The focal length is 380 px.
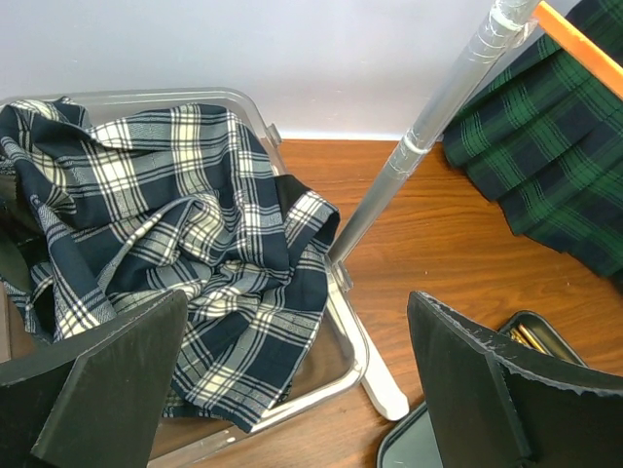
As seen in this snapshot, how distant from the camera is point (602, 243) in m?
0.624

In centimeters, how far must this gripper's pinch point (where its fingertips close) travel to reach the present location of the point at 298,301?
23.0

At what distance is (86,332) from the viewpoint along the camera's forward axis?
0.097m

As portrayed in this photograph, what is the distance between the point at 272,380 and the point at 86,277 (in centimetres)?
16.7

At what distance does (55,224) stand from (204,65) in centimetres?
30.6

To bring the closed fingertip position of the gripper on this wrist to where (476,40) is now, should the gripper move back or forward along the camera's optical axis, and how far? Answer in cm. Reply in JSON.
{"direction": "forward", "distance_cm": 8.3}

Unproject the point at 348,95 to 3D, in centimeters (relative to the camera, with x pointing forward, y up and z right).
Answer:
(60.4, 22.6, 5.0)

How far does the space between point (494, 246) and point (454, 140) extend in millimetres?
200

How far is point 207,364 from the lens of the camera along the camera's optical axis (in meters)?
0.352

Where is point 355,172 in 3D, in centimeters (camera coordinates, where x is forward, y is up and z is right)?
(63.4, 10.8, 6.3)

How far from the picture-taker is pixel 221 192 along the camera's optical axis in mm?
432

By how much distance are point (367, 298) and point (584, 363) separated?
12.92 inches

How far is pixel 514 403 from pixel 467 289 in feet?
1.751

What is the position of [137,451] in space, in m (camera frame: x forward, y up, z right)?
(0.106, -0.061, -0.051)

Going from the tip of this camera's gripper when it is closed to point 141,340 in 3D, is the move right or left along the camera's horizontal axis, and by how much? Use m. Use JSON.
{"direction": "left", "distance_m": 0.042}

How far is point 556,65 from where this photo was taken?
0.532 meters

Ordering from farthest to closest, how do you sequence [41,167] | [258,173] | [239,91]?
[239,91], [258,173], [41,167]

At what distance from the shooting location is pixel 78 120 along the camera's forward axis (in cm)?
40.0

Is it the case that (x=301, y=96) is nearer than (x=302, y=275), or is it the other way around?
(x=302, y=275)

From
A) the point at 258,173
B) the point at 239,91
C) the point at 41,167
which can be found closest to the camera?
the point at 41,167

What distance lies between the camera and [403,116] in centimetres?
67.4

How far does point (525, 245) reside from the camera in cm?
65.4

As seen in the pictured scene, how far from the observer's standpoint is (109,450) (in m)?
0.091

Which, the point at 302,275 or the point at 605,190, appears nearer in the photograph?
the point at 302,275

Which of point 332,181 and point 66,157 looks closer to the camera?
point 66,157

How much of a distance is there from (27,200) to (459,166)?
0.647m

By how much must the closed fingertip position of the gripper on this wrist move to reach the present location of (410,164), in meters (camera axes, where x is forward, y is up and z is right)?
(0.162, 0.084, 0.084)
